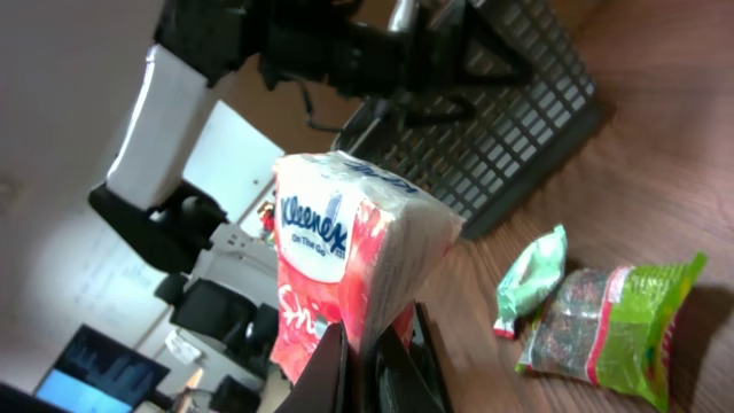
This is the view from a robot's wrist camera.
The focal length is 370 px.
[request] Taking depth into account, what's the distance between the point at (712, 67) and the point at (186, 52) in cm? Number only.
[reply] 63.4
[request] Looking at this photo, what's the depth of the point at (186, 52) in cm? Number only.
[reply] 29.5
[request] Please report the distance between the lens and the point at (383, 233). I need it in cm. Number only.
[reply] 7.9
